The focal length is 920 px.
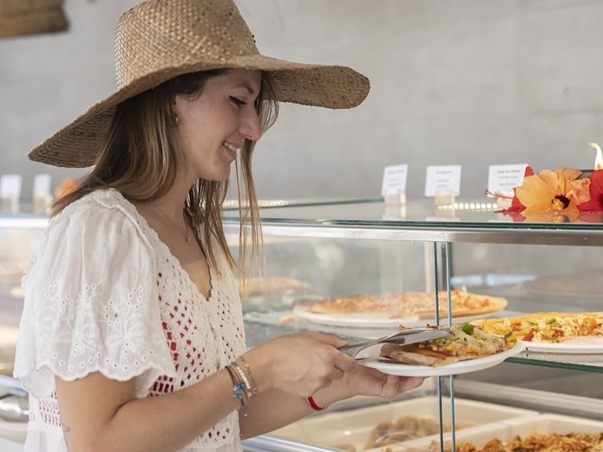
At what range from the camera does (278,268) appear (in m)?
2.86

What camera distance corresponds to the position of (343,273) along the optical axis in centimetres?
278

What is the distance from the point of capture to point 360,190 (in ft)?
17.4

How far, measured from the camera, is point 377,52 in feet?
16.9

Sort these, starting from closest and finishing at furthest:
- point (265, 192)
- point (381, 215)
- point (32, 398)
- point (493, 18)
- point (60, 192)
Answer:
point (32, 398) → point (381, 215) → point (60, 192) → point (493, 18) → point (265, 192)

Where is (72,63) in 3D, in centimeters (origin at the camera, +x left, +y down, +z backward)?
(171, -122, -695)

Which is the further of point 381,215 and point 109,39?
point 109,39

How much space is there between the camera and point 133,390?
148 cm

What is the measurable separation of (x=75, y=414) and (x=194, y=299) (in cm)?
31

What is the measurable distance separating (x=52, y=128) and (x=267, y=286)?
4706 millimetres

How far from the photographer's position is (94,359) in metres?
1.40

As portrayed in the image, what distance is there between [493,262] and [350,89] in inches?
114

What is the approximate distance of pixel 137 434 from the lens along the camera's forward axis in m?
1.40

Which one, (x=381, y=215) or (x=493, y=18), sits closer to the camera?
(x=381, y=215)

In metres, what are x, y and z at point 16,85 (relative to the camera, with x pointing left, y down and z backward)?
(2.28, -1.13, -7.45)

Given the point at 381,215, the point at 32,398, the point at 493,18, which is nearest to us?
the point at 32,398

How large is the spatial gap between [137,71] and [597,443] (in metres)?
1.54

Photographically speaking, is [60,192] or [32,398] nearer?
[32,398]

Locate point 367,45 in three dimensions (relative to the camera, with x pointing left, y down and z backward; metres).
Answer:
(-0.37, -1.02, -5.21)

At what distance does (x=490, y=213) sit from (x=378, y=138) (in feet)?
10.1

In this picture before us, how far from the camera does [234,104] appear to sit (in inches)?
64.3

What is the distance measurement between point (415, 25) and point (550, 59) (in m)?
0.88

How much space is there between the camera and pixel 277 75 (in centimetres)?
190
